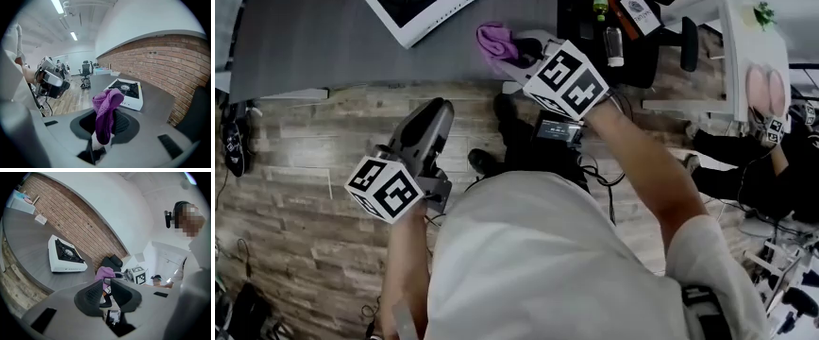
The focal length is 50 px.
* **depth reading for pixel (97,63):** 409 cm.
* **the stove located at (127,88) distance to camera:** 37 cm.
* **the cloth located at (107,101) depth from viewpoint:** 7 cm.
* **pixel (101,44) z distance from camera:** 204 cm.
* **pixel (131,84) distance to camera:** 40 cm.
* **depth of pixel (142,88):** 51 cm.
